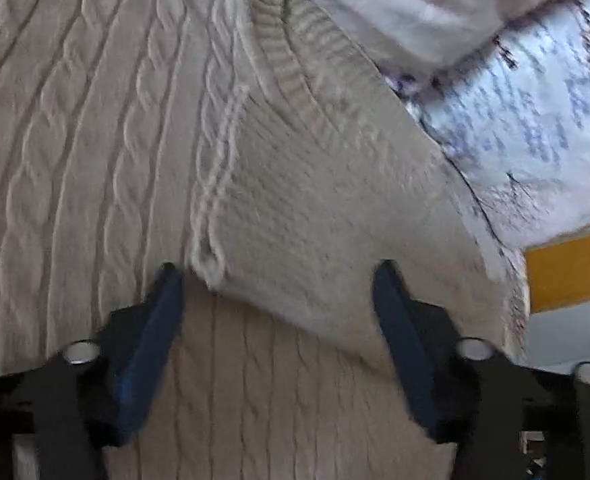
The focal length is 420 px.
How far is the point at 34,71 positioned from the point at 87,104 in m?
0.02

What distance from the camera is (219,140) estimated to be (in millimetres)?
149

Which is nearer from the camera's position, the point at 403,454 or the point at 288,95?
the point at 288,95

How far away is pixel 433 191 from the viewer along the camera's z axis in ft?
1.03

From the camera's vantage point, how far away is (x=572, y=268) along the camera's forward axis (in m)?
1.54

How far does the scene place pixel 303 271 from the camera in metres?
0.18

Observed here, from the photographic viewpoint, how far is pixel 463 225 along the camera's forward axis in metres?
0.40

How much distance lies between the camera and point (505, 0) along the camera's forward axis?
216mm

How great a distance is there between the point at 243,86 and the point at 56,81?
0.08 meters

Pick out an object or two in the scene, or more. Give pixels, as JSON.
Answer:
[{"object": "beige cable-knit sweater", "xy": [14, 169]}]

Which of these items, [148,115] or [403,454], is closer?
[148,115]

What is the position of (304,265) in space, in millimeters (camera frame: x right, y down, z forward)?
(4, 11, 176)

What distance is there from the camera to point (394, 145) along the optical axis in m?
0.27

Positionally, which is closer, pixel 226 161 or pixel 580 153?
pixel 226 161

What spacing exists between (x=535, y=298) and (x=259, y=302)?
1.86 m

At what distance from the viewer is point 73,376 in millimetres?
72

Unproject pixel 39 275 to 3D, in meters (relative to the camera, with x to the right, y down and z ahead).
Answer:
(-0.063, 0.011, 0.089)

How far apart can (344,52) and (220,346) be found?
0.17m
